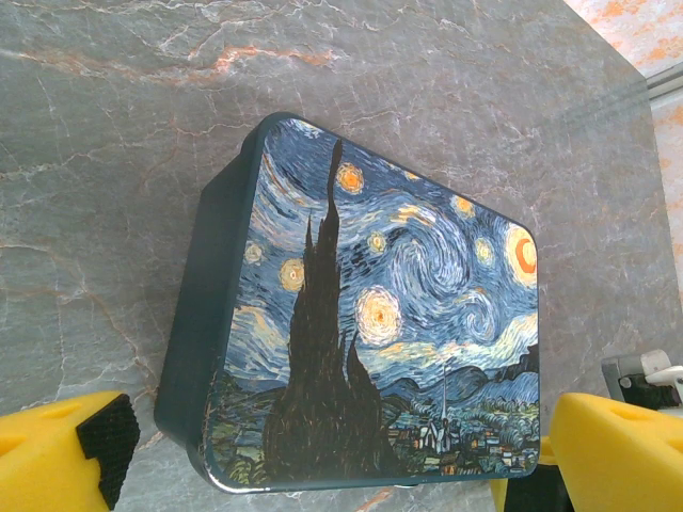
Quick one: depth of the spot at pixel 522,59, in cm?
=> I'd estimate 42.5 cm.
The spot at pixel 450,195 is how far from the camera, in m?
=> 0.199 m.
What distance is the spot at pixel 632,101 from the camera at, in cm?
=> The spot at pixel 632,101 sits about 59.6 cm away.
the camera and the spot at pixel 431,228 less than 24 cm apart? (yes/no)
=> yes
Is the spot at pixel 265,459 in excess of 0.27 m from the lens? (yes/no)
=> no
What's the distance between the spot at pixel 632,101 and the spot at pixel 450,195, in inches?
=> Best guess: 22.7 in.
